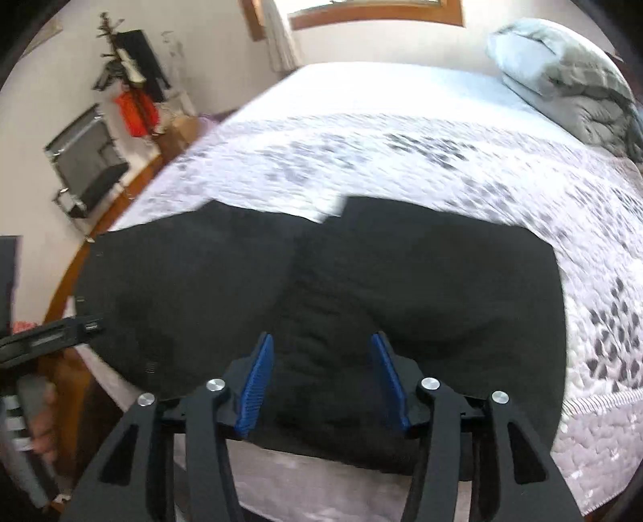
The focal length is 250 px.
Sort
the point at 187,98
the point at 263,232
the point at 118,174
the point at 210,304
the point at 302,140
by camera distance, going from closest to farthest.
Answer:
the point at 210,304
the point at 263,232
the point at 302,140
the point at 118,174
the point at 187,98

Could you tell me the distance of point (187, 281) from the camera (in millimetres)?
226

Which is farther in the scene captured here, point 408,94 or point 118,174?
point 118,174

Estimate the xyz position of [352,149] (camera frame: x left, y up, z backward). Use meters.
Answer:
(-0.058, 0.231, -0.416)

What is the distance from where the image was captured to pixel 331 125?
517 mm

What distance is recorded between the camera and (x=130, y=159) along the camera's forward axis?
1549mm

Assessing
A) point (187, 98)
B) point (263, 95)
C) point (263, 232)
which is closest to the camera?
point (263, 232)

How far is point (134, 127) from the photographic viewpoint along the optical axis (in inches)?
50.93

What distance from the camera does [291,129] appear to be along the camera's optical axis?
53.5 centimetres

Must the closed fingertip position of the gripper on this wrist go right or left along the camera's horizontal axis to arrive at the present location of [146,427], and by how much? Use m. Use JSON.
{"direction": "left", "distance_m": 0.052}

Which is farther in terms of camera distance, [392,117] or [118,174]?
[118,174]

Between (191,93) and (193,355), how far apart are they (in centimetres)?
283.8

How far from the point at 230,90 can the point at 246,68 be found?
1.069 ft

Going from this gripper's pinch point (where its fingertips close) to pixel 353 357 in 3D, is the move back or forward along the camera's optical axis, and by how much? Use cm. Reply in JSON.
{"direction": "forward", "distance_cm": 2.7}

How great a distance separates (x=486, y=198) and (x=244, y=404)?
1.201ft

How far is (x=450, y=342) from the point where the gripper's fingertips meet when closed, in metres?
0.088

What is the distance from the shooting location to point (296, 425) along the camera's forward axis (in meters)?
0.141

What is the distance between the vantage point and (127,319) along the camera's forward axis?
22.1 cm

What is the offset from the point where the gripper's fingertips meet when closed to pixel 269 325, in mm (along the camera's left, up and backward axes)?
(41, -3, -56)

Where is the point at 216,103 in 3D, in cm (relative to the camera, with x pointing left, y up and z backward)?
(108.6, 177.0, -196.0)

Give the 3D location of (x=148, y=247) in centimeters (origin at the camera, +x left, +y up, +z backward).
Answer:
(22.8, 3.4, -26.9)

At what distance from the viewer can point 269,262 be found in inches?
8.59

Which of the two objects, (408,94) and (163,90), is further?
(163,90)

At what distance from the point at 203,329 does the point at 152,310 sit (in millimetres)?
80

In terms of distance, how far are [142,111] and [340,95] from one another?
1.746m

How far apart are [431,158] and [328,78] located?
0.895 metres

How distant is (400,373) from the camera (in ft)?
0.272
